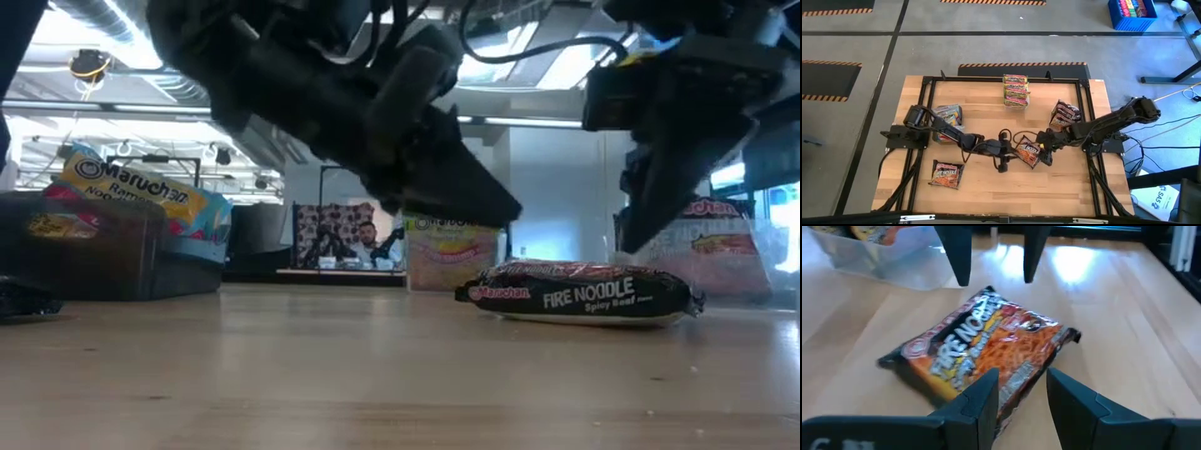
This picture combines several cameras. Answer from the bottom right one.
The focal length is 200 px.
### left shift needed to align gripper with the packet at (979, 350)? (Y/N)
Y

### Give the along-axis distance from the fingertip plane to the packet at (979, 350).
around 5.3 cm

